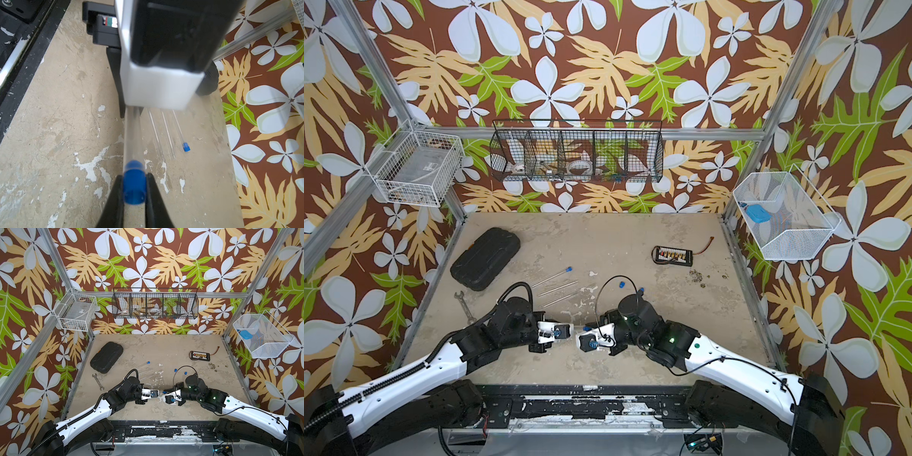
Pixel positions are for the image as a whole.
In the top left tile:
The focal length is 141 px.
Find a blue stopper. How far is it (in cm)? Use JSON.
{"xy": [134, 186], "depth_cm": 7.8}
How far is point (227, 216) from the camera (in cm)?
43.1
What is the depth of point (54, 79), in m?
0.252
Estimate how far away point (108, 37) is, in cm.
11.6
